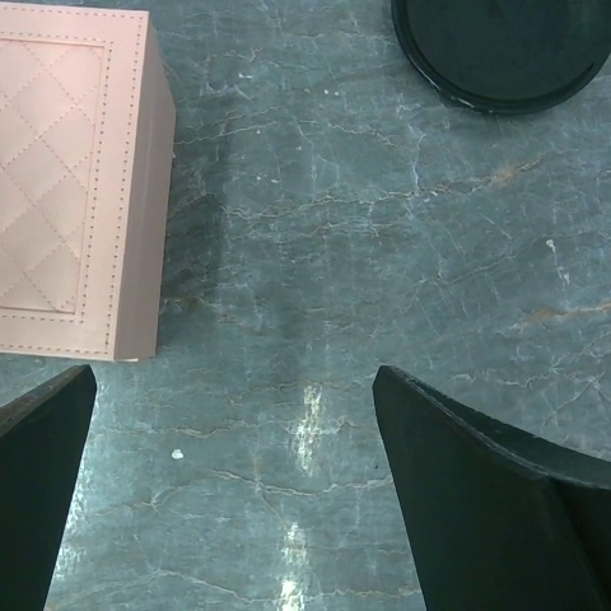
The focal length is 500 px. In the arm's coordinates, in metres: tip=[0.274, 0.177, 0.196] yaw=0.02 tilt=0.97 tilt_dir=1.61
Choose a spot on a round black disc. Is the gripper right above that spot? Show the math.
Round black disc: at (500, 56)
Spot straight below the gripper: (246, 367)
Gap right in the picture ≈ 0.178 m
Gap up in the picture ≈ 0.210 m
Picture right, in the arm's axes = (cos(yaw), sin(yaw)) = (cos(0.02), sin(0.02)) = (1.000, 0.020)
Picture up, in the arm's axes = (-sin(yaw), cos(yaw)) = (-0.020, 1.000)
Move = gap right · picture right + gap up · picture up = 0.178 · (1.000, 0.020) + 0.210 · (-0.020, 1.000) = (0.174, 0.214) m
New position = tip + move = (0.274, 0.177) + (0.174, 0.214) = (0.448, 0.391) m
Length of the move = √(0.174² + 0.214²) = 0.276 m
Lined up (within 0.02 m)? 0.276 ≥ 0.02, so no
